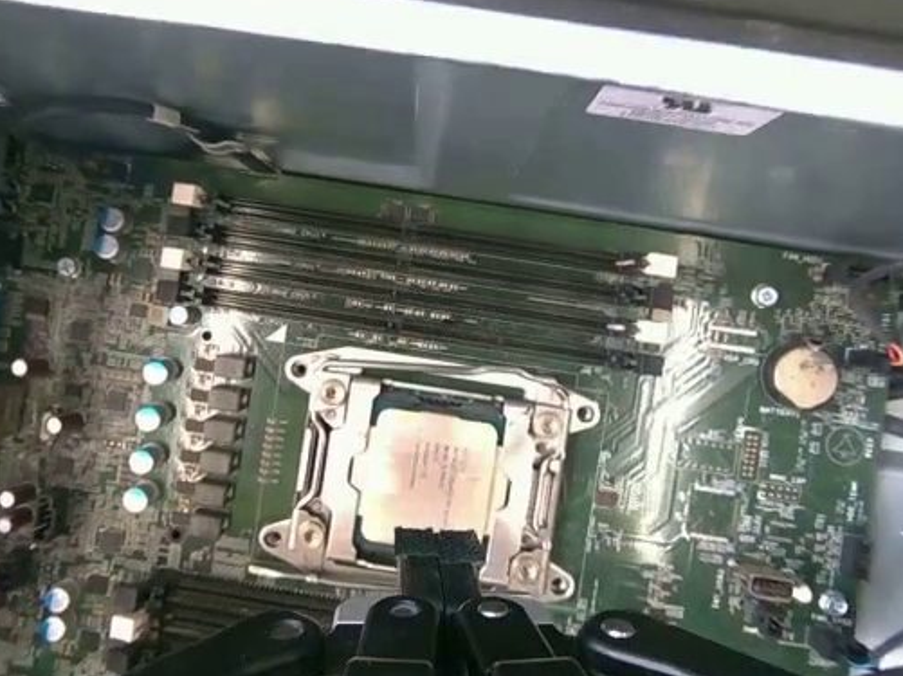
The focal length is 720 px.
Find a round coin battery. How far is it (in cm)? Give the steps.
Pixel: (801, 374)
Edges: (775, 351), (828, 403)
Size in pixels = √((828 - 775)² + (403 - 351)²) = 74 px
Physical size ≈ 2.3 cm
Distance = focal length × physical size / size in pixels = 720 × 2.3 / 74 = 22.4 cm
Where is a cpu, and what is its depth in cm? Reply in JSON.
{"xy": [431, 473], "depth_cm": 22.7}
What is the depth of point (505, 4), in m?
0.087
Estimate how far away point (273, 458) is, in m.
0.236
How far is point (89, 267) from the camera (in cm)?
24.1
